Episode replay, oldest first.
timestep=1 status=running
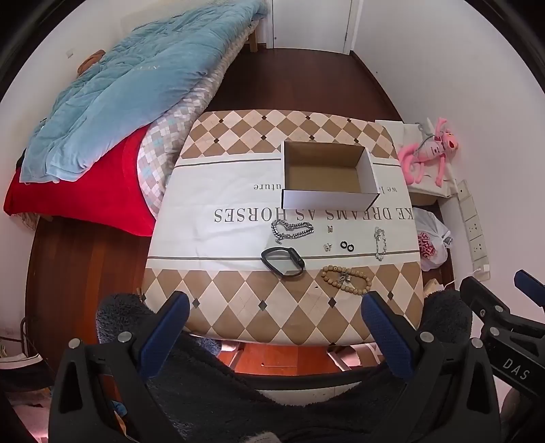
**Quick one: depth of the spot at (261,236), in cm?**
38.8

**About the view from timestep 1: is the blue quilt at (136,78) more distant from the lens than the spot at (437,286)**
no

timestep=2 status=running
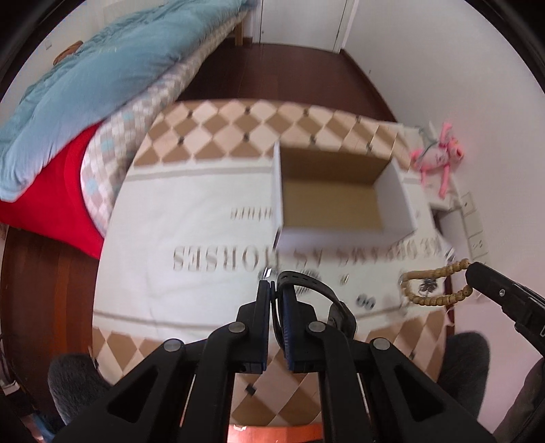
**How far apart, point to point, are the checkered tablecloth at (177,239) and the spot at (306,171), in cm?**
21.4

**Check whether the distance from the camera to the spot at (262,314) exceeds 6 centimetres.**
yes

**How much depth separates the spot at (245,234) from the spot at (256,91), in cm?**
82.7

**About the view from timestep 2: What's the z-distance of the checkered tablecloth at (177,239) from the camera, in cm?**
26.5

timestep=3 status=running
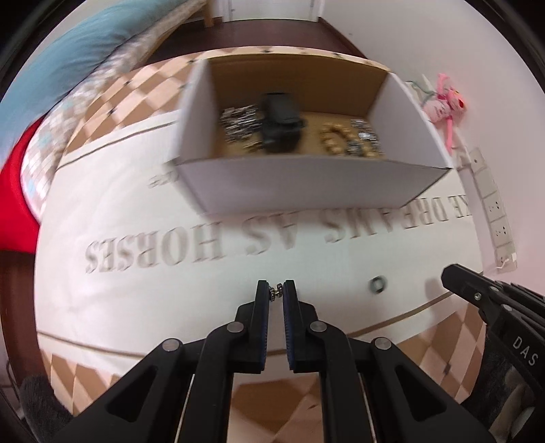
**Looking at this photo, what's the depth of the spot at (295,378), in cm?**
12.5

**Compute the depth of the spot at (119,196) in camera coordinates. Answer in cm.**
16.0

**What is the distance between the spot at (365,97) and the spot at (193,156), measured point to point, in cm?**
18.2

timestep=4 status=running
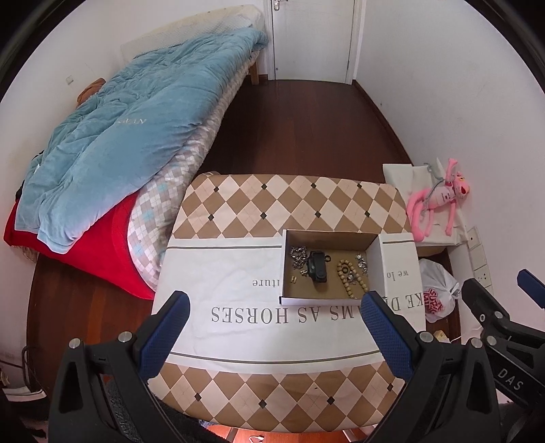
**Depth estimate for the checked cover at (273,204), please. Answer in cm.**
47.5

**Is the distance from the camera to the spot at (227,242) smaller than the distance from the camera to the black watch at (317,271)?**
no

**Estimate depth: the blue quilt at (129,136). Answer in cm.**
40.5

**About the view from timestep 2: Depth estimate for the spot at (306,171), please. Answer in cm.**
31.0

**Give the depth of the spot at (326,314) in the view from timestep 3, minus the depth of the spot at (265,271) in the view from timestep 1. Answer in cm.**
-22.4

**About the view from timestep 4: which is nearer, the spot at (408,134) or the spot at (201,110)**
spot at (201,110)

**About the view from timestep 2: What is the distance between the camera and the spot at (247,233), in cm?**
27.7

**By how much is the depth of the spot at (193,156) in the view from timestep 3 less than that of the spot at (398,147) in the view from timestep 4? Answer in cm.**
108.5

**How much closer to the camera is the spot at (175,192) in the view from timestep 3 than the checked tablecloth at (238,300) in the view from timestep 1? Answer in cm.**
18.2

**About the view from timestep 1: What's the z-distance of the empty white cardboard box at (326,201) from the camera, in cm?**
37.4

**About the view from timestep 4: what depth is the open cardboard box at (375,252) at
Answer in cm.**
36.0

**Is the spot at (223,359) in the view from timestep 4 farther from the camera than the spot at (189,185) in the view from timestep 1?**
no

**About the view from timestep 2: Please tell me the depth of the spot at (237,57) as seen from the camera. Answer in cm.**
131.8

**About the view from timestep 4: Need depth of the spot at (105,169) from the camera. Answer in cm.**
37.0

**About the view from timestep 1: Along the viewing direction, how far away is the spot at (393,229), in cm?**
39.0

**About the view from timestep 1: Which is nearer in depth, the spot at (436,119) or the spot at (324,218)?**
spot at (324,218)

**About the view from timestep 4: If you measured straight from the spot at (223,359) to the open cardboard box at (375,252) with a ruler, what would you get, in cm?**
34.2

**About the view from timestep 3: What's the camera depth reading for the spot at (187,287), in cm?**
14.1

